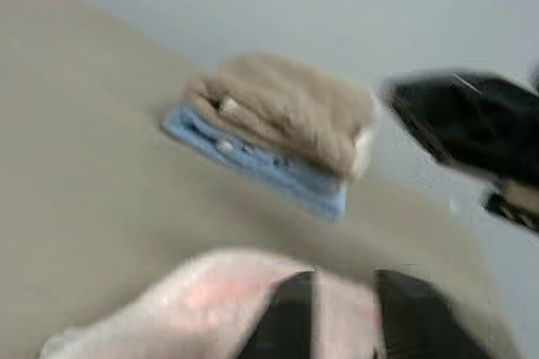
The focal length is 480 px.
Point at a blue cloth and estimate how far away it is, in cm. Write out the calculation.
Location: (317, 190)
Opposite edges: (169, 112), (344, 205)
Size in the image = √((344 - 169)² + (205 - 112)²) = 198 px
Physical size ≈ 16.7 cm
Distance = focal length · physical size / size in the image = 480 · 16.7 / 198 = 40.5 cm
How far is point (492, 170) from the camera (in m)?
0.193
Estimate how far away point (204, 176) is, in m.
0.361
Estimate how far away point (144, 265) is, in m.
0.236
